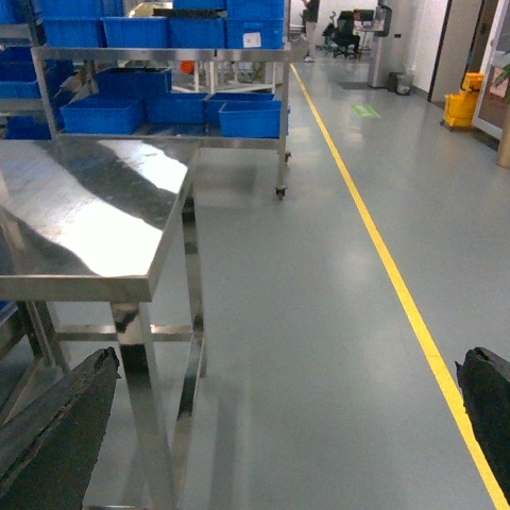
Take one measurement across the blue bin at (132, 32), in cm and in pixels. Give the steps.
Actual span: about 35.2 cm
Edges: (105, 32), (167, 32)
Span in pixels = 167 - 105 = 62 px
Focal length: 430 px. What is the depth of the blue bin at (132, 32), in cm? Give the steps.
Distance from the camera = focal length * actual span / span in pixels = 430 * 35.2 / 62 = 244.1 cm
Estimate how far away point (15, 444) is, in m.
0.067
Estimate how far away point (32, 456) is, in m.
0.066
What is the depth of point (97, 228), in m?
0.642
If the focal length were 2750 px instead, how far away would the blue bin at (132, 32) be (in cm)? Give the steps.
Distance from the camera = focal length * actual span / span in pixels = 2750 * 35.2 / 62 = 1561.3 cm
